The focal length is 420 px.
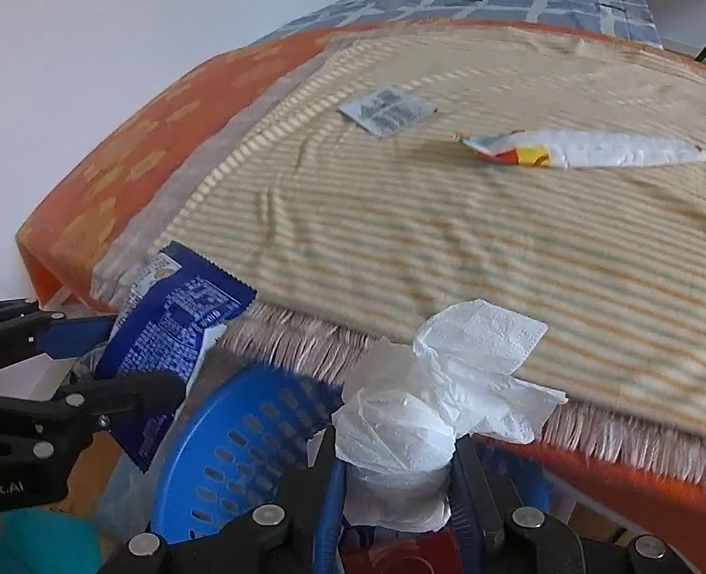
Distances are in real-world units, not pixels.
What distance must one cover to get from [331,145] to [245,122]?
0.164 meters

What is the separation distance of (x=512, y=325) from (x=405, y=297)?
0.109 meters

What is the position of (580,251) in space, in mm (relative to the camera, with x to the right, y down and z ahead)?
(126, -22, 206)

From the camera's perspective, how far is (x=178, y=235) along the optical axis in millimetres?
321

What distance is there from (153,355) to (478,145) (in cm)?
24.0

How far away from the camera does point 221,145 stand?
1.366 ft

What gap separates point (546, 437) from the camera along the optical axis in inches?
6.18

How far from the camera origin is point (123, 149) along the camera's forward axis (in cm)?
60.8

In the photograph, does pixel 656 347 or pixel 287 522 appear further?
pixel 656 347

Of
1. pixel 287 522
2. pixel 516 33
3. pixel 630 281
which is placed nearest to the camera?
pixel 287 522

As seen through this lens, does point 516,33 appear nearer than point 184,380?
No

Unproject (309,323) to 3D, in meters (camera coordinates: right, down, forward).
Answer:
(-0.024, 0.020, 0.227)

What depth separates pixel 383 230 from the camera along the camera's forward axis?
25.6 centimetres

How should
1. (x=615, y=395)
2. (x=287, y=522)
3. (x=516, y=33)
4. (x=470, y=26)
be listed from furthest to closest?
(x=470, y=26), (x=516, y=33), (x=615, y=395), (x=287, y=522)

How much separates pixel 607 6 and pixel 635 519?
3.309ft

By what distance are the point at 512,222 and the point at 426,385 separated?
159mm

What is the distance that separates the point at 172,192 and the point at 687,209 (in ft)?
1.440

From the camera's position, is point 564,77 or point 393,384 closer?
point 393,384

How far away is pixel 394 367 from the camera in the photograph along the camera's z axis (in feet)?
0.368

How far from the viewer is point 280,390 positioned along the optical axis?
1.013 feet

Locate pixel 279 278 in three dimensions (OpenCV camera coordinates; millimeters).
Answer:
(-45, -6, 253)

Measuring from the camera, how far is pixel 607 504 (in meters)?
0.152

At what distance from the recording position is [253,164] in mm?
355
